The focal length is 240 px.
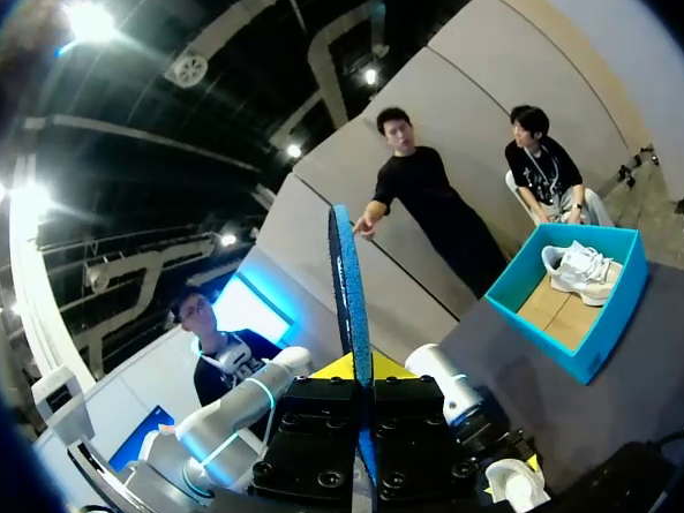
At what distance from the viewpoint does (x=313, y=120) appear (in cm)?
465.7

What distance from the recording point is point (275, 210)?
176.6 centimetres

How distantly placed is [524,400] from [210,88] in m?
4.398

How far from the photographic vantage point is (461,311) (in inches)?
62.82

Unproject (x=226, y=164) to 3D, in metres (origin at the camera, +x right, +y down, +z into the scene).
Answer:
(-2.315, -1.821, 4.195)

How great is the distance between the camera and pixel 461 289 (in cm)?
156.6

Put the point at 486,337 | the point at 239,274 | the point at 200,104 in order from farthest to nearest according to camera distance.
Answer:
1. the point at 200,104
2. the point at 239,274
3. the point at 486,337

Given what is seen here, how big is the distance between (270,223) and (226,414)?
1.590 metres

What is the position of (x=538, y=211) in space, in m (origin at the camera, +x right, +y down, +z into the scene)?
(1.211, -0.297, 1.135)

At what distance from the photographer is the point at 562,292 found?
454 mm

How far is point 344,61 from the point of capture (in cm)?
366.8

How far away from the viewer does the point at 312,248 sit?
179.4cm

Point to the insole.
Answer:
[350, 293]

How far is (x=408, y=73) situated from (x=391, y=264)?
146.8cm

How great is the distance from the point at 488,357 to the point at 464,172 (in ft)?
4.760

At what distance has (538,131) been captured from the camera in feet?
2.800

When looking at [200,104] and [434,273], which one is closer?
[434,273]

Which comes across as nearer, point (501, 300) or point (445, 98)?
point (501, 300)
